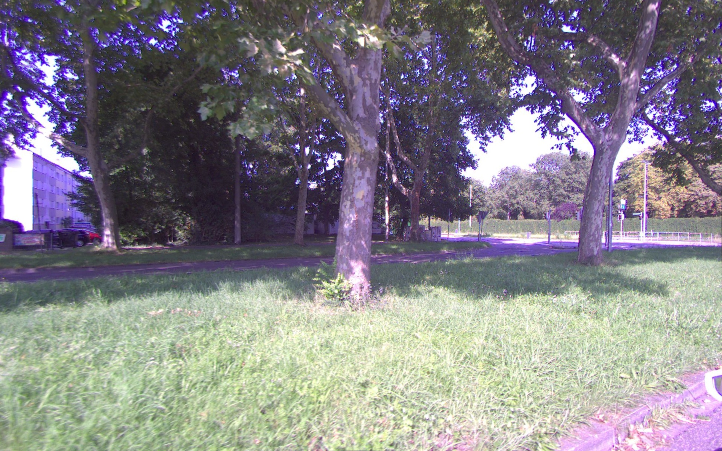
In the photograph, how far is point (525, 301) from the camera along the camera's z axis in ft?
19.7

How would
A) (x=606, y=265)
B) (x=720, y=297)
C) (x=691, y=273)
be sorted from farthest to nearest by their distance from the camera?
1. (x=606, y=265)
2. (x=691, y=273)
3. (x=720, y=297)

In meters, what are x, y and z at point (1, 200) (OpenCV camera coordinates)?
(-45.96, -3.33, 46.98)

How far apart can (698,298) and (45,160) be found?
86.6m

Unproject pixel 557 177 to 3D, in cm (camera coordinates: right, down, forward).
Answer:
(3748, -951, 7184)

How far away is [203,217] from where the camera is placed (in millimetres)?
25523

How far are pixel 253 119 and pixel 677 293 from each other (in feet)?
25.9

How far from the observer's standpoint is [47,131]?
17.9 meters

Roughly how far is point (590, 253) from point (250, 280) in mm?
11078

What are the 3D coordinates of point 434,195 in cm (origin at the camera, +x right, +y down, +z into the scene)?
(629, -277, 3271)

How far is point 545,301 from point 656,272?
5655 mm

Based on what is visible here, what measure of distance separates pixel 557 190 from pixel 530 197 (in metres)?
7.25

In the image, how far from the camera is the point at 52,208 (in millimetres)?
69267

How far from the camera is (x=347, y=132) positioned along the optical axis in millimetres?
5661

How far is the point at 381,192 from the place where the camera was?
114ft

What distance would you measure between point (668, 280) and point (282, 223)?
36.5 meters

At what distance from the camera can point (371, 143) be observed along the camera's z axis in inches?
227

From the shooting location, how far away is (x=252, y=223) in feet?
89.7

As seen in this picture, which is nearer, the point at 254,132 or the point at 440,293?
the point at 254,132

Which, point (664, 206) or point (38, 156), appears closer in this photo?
point (664, 206)

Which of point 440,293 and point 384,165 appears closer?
point 440,293

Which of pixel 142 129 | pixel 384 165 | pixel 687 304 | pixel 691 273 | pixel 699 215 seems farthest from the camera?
pixel 699 215

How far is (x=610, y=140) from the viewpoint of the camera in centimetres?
1133
